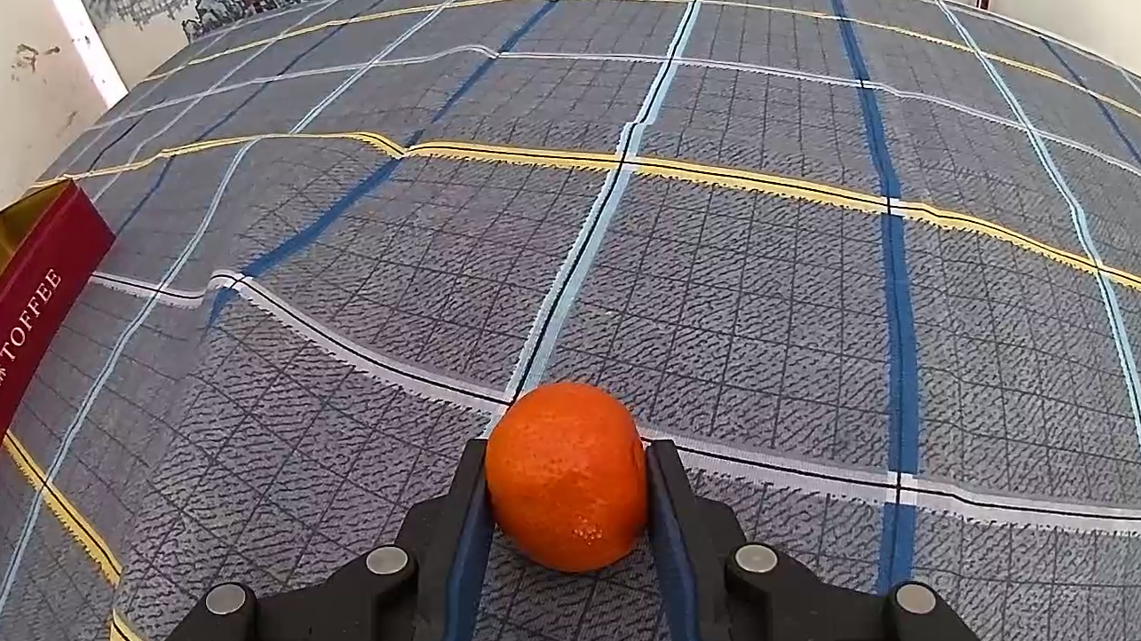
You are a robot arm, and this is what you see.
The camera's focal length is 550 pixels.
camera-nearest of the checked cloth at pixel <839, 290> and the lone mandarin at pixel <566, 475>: the lone mandarin
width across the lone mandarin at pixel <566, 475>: 1.2 inches
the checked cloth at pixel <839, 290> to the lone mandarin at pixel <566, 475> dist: 4.3 inches
